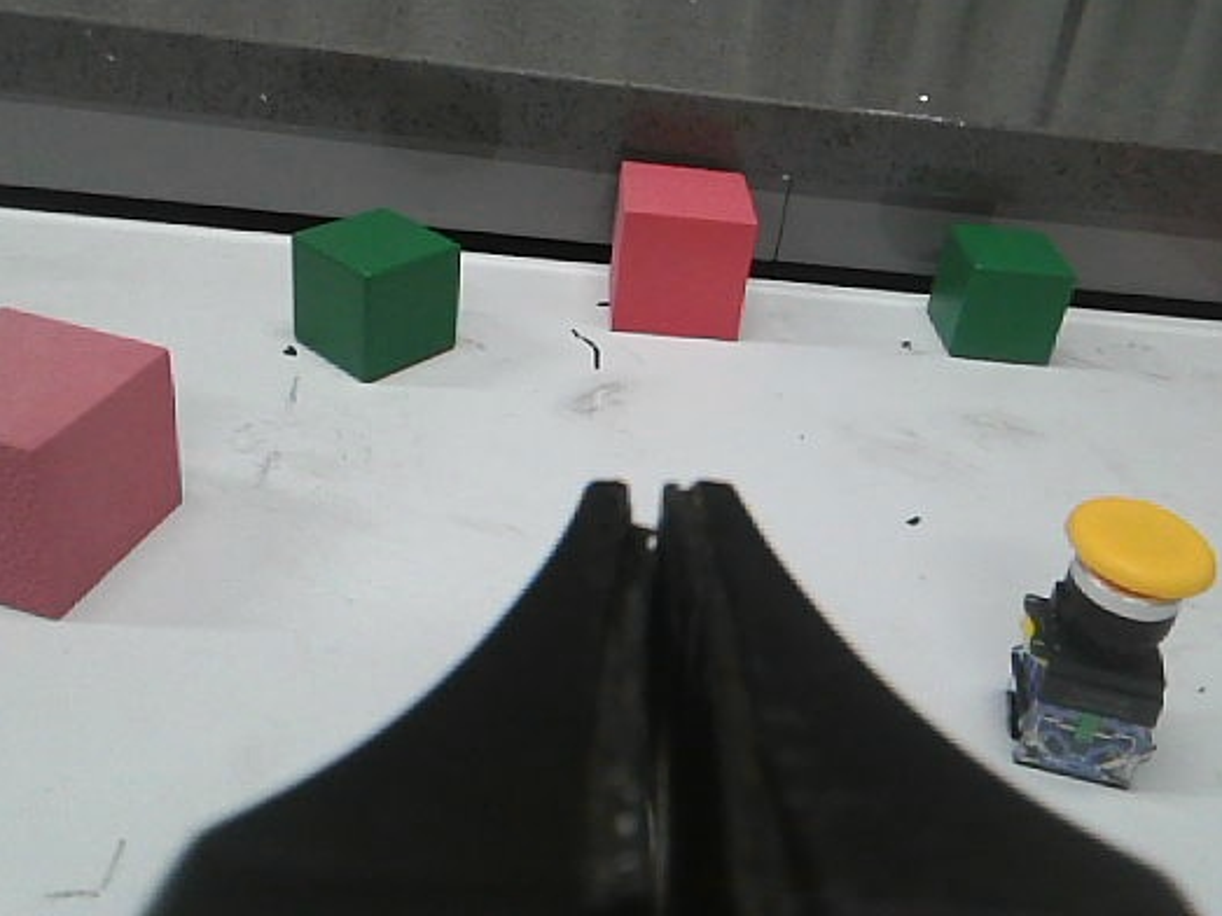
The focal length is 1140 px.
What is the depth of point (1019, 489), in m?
0.452
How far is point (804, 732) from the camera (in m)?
0.073
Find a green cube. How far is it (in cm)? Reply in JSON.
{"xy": [372, 274], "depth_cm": 43.8}
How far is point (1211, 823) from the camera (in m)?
0.320
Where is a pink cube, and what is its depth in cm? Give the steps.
Location: (50, 424)
Edge pixels: (52, 321), (52, 615)
Apparent size = 615 - 321 = 294 px
Actual size ≈ 8.8 cm
Distance from the camera = focal length × actual size / apparent size = 1140 × 8.8 / 294 = 34.1 cm
